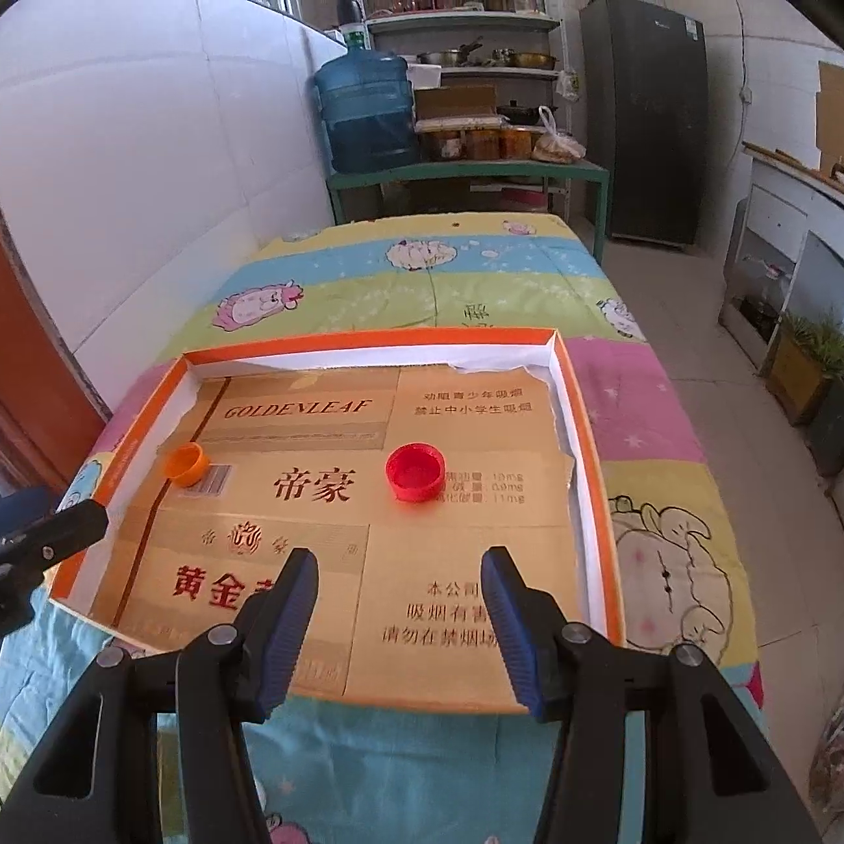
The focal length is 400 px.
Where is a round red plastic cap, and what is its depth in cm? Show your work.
Pixel: (415, 470)
Edges: (385, 472), (445, 472)
Size in the image = 445 - 385 = 60 px
Actual size ≈ 3.2 cm
Depth = focal length · actual size / size in the image = 400 · 3.2 / 60 = 21.3 cm
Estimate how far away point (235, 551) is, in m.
0.202
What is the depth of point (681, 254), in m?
1.592
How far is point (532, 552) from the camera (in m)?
0.183
